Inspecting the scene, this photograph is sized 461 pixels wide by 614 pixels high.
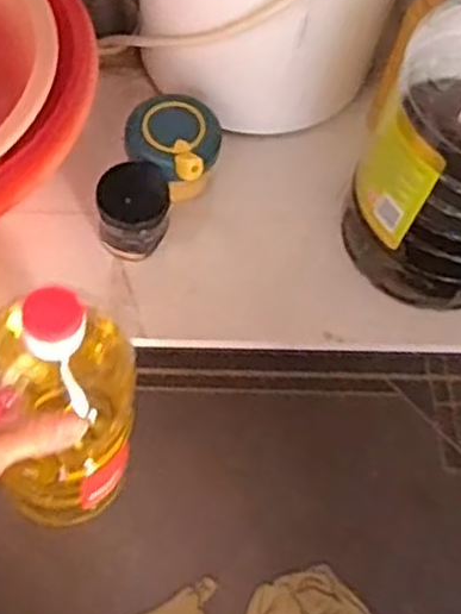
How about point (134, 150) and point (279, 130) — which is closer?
point (134, 150)

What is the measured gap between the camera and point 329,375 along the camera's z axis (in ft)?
2.63

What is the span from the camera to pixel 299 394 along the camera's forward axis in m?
0.79

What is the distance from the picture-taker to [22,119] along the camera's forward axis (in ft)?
2.02

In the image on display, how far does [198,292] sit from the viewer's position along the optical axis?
75.3 centimetres

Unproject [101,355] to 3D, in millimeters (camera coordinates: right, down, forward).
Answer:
(-86, 32, 554)

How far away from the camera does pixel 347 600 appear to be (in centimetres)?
73.4

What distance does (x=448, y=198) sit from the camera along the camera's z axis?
25.25 inches

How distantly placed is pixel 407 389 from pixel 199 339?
0.21 meters

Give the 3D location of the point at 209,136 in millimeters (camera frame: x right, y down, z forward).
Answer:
(-19, -152, 732)

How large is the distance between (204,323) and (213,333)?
0.01m

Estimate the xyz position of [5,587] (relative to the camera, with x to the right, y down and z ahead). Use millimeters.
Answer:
(-188, 231, 704)

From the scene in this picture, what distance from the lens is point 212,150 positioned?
73.2 cm

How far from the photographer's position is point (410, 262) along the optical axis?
0.70m

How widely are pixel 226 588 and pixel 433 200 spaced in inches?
14.17

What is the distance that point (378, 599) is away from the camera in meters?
0.74

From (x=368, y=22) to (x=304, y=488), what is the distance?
420 mm

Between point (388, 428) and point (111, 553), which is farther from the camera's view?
point (388, 428)

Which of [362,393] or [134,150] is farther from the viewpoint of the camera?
[362,393]

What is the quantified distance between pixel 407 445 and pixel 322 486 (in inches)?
3.51

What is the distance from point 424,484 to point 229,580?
0.624ft
